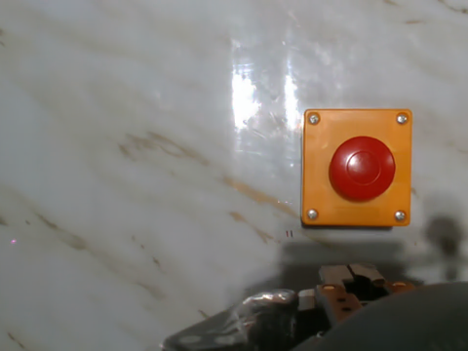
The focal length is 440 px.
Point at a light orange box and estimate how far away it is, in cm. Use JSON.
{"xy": [358, 167], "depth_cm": 27.9}
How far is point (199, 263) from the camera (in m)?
0.367
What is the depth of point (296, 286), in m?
0.365
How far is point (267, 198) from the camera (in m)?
0.365
